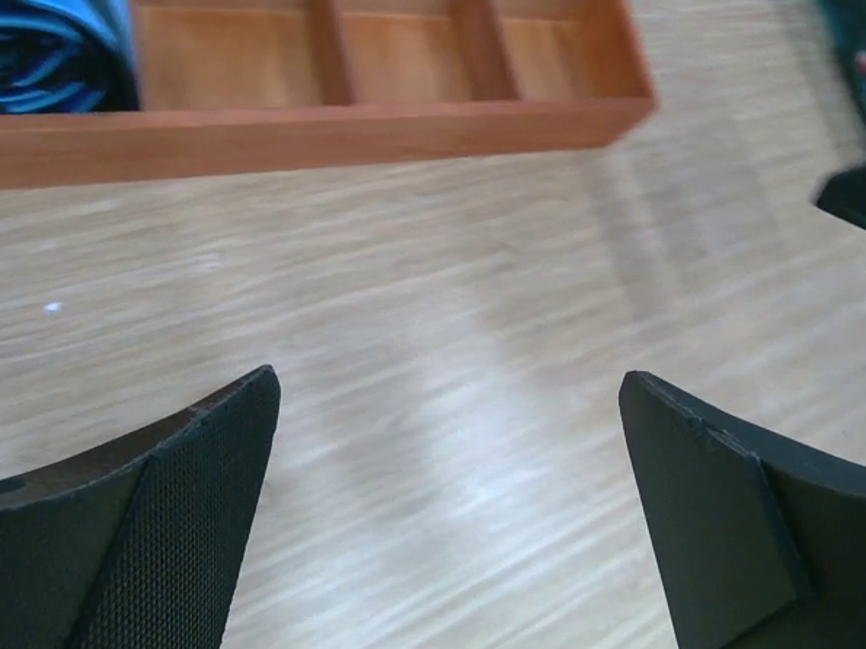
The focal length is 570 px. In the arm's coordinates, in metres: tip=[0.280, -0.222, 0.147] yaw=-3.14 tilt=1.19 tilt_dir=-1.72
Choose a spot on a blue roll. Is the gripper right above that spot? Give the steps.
Blue roll: at (66, 31)
Where the gripper would land: (357, 427)
Error right in the picture ≈ -0.120 m
Error up in the picture ≈ 0.123 m
Picture right, in the arm's axes = (cos(yaw), sin(yaw)) = (cos(-3.14), sin(-3.14)) = (-1.000, -0.002)
Picture up, in the arm's axes = (-sin(yaw), cos(yaw)) = (0.002, -1.000)
Move = error right · picture right + error up · picture up = -0.120 · (-1.000, -0.002) + 0.123 · (0.002, -1.000) = (0.120, -0.123) m
Target = tip + move = (0.280, -0.222) + (0.120, -0.123) = (0.400, -0.345) m
Length of the move = √(0.120² + (-0.123)²) = 0.172 m
Lined up (within 0.02 m)? 0.172 ≥ 0.02, so no
